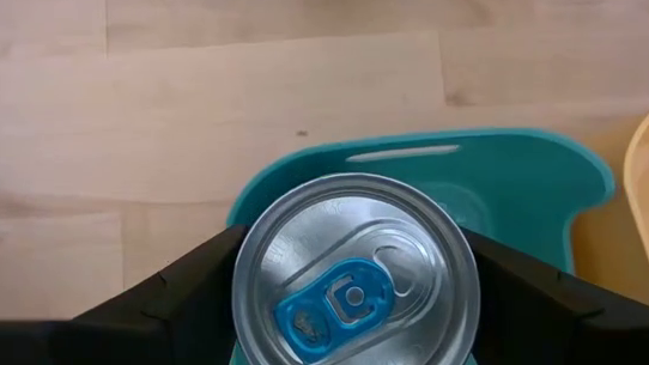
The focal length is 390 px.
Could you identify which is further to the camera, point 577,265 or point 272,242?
point 577,265

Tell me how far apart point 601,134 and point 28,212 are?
13.35 inches

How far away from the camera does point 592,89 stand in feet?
0.751

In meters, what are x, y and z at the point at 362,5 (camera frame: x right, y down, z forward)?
(0.022, -0.105, 0.228)

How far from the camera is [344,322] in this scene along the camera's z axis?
0.082 m

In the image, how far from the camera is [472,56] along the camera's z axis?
8.98 inches

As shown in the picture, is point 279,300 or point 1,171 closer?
point 279,300

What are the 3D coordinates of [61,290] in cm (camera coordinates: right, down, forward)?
(-15.6, 6.4, 22.2)

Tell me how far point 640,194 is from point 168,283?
26.0cm

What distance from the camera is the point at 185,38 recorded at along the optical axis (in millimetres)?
226

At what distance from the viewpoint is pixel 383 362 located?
0.081m

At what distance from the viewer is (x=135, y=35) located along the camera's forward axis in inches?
8.87

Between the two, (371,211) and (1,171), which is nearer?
(371,211)

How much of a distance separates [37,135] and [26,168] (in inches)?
0.81

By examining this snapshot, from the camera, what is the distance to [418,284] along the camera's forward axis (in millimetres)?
83

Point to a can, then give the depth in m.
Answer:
[355, 280], 0.082 m

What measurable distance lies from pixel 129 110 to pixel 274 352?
0.638 ft

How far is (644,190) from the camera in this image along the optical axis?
0.742 feet
